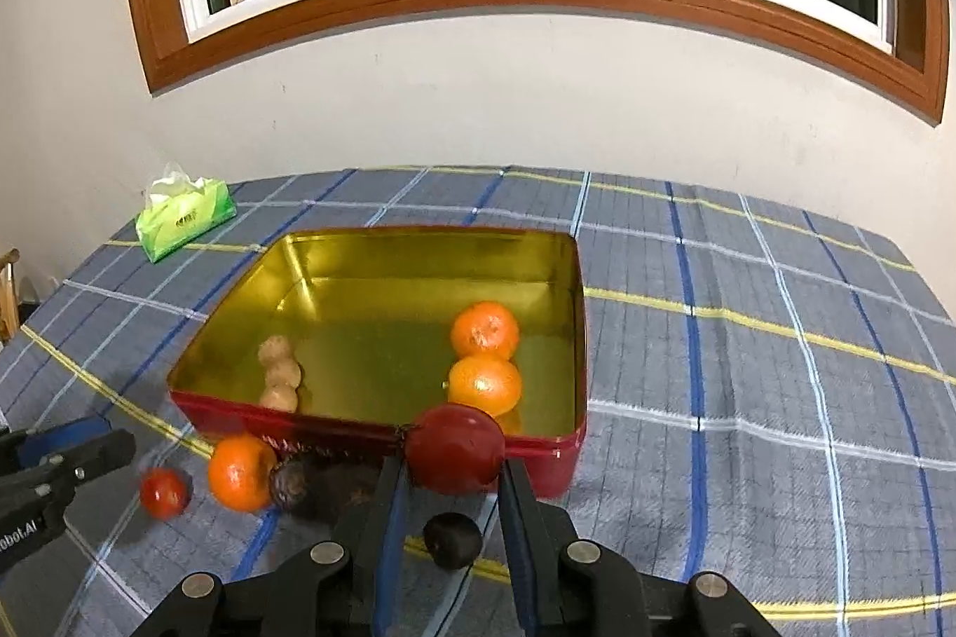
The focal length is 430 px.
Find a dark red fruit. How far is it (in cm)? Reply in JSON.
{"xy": [453, 448], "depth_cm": 11.3}
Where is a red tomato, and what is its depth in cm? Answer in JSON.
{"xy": [165, 496], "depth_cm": 19.7}
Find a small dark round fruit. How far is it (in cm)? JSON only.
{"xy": [453, 540], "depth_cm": 17.4}
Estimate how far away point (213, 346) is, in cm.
26.2
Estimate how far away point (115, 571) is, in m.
0.18
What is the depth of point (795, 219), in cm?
39.8
